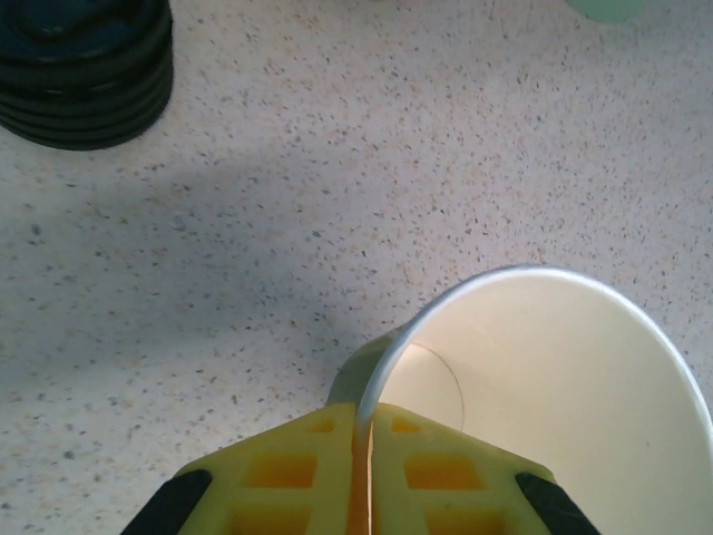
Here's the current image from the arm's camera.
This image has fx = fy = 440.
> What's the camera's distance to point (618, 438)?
approximately 11.4 cm
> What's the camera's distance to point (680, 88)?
approximately 36.4 cm
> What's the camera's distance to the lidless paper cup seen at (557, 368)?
approximately 12.6 cm
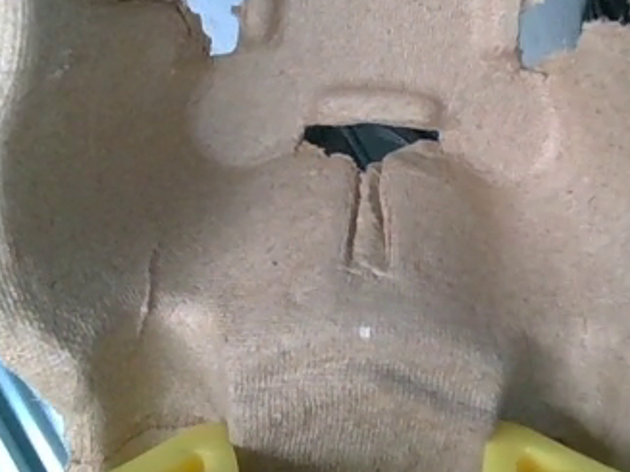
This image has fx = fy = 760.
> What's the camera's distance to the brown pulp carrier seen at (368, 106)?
approximately 11.5 cm
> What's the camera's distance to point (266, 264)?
approximately 9.6 cm
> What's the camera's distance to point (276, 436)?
approximately 8.7 cm
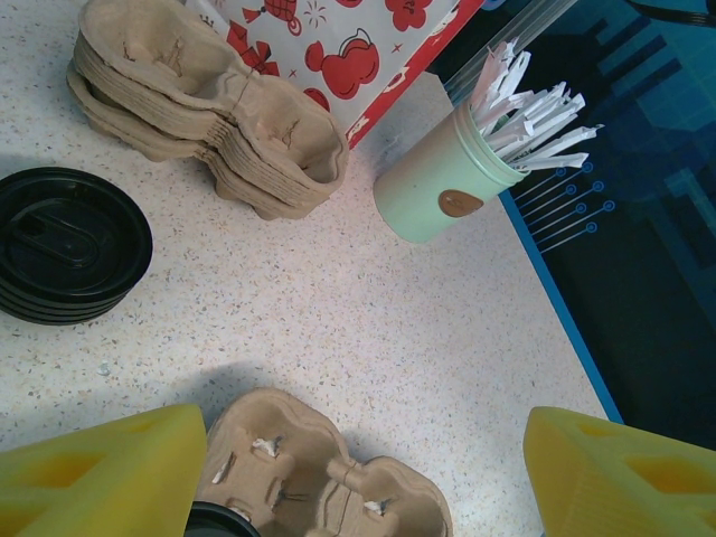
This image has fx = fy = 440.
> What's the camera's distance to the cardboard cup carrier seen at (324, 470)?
approximately 31.5 cm
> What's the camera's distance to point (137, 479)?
approximately 6.8 cm
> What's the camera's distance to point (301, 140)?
approximately 40.9 cm
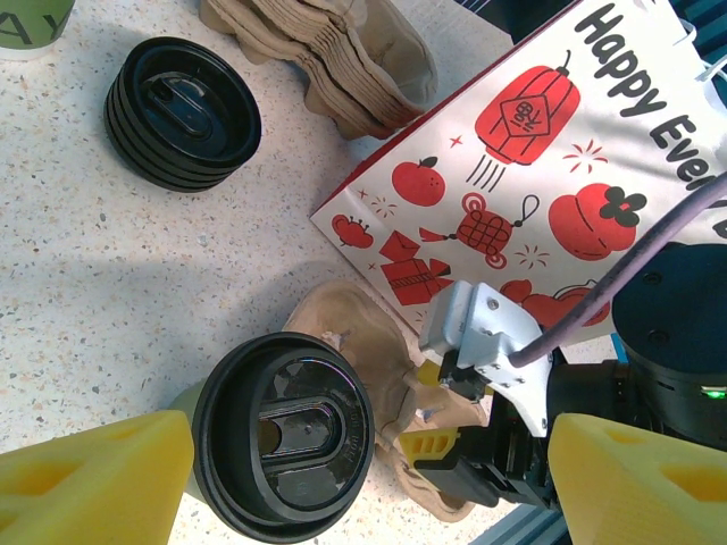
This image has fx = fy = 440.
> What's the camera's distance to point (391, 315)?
approximately 40.8 cm
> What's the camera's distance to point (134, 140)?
approximately 25.8 cm
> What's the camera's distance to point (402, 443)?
approximately 29.1 cm
